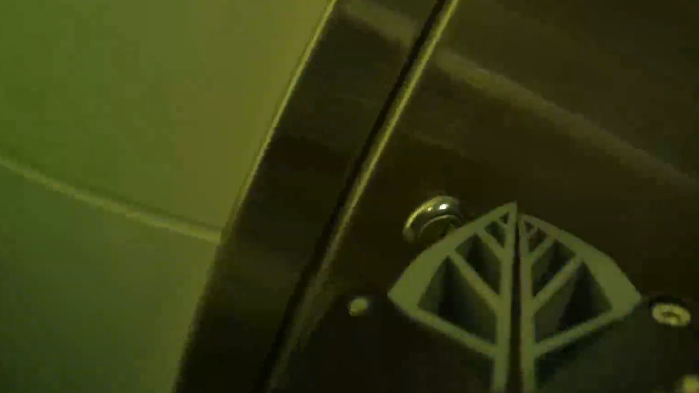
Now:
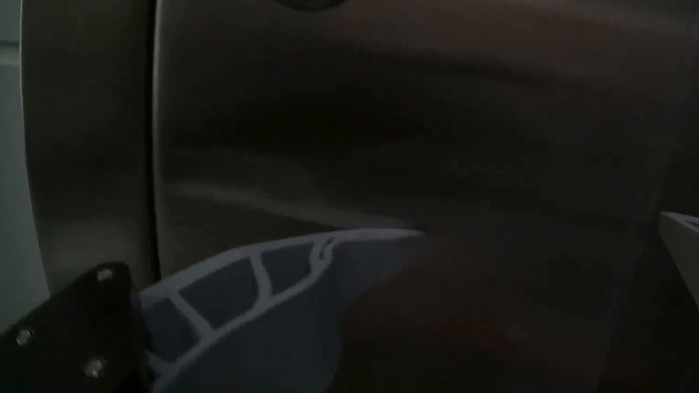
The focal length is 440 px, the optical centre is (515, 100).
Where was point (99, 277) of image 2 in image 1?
on the gripper
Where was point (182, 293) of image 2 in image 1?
on the gripper
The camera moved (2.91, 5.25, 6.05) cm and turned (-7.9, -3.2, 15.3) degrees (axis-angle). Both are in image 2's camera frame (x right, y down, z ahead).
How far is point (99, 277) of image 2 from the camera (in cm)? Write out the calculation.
In image 1: it moves with the camera, so can't triangulate
Depth ≈ 5.3 cm
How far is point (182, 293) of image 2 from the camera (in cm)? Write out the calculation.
In image 1: it moves with the camera, so can't triangulate
Depth ≈ 6.5 cm
